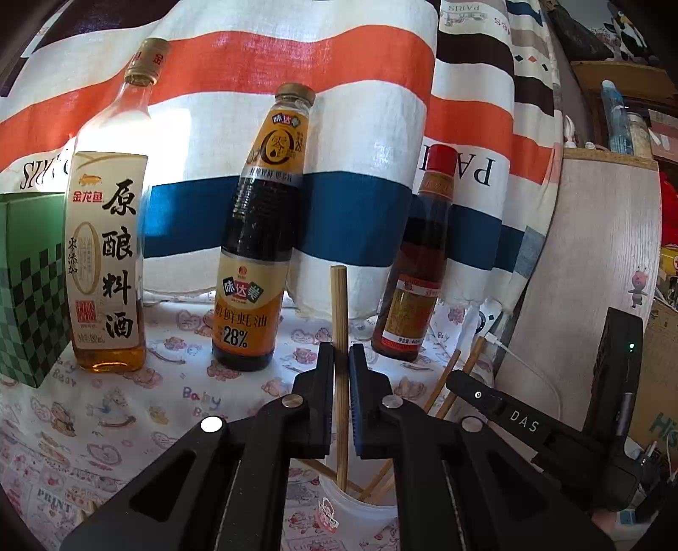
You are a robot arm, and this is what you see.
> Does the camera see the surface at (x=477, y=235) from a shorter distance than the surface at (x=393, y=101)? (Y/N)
N
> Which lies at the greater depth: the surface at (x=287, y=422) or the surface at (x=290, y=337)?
The surface at (x=290, y=337)
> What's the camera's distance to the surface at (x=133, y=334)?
14.9cm
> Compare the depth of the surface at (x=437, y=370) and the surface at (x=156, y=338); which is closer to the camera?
The surface at (x=156, y=338)
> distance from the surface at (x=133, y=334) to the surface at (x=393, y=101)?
25.9cm
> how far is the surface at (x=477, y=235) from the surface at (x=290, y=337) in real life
24.6cm
